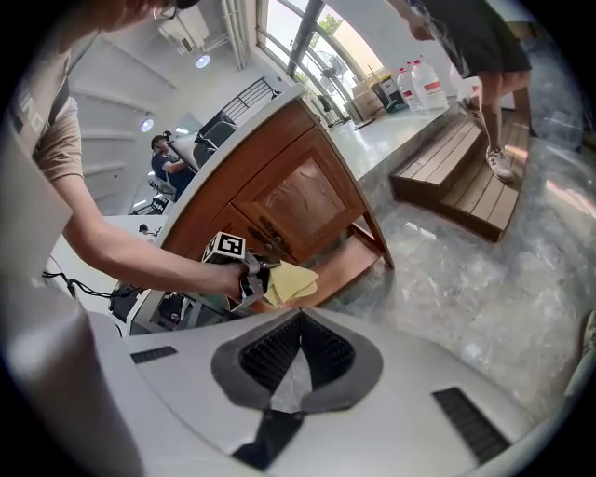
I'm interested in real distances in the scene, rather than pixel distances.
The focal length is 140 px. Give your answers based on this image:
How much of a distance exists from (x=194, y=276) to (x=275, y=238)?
22.7cm

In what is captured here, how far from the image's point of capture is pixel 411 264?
0.556 meters

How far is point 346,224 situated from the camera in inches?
16.48

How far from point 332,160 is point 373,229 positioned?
300mm

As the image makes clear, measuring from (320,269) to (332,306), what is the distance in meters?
0.207

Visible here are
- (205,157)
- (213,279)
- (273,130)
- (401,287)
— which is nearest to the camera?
(213,279)

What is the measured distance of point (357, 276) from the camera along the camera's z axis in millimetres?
572

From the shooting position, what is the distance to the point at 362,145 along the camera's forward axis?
1.144m

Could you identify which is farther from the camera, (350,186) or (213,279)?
(350,186)

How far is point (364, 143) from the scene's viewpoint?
1.166m

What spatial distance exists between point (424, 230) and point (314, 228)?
2.073ft

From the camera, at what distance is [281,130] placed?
26.6 cm

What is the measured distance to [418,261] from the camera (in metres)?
0.538

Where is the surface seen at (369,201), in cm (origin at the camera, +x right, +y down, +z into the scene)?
(42.9, -23.5, 83.1)

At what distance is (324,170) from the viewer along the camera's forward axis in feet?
1.089

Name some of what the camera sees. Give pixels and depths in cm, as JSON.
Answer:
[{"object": "sink cabinet", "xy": [301, 199], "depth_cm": 35.9}]

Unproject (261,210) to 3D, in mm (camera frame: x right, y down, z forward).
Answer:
(-103, -72, 345)

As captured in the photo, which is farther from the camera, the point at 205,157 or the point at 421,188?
the point at 205,157
